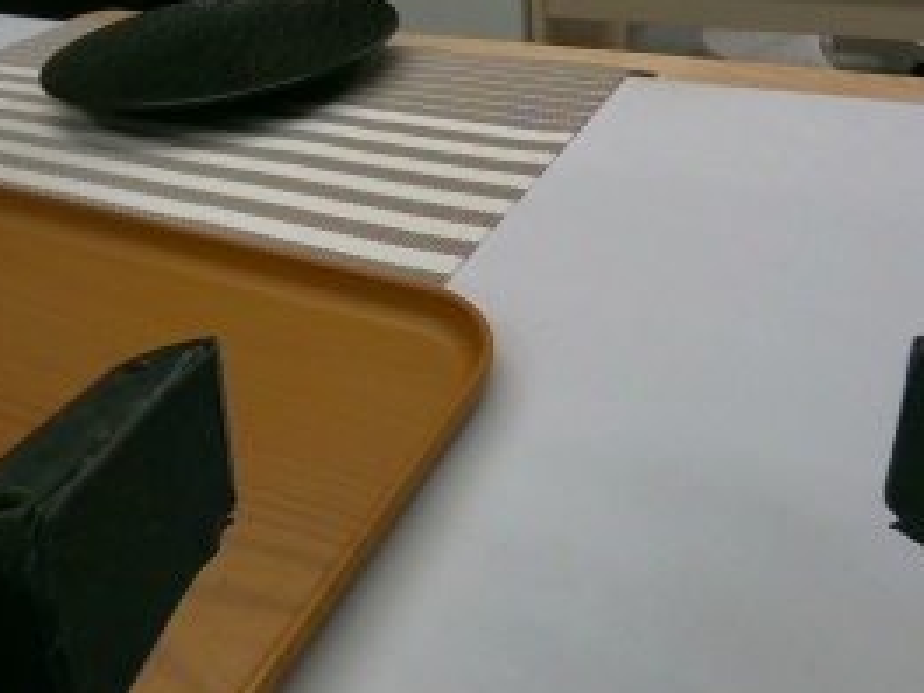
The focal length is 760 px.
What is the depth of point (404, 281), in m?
0.25
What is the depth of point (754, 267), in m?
0.27
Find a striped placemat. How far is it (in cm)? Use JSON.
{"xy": [372, 176], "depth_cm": 34.1}
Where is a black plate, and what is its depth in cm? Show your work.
Position in the image: (211, 50)
Edge pixels: (45, 85), (398, 15)
Apparent span = sqrt((398 - 45)**2 + (85 - 15)**2) = 360 px
True span ~ 20.4 cm
Depth = focal length * true span / apparent span = 760 * 20.4 / 360 = 43.1 cm
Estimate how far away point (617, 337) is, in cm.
24.2
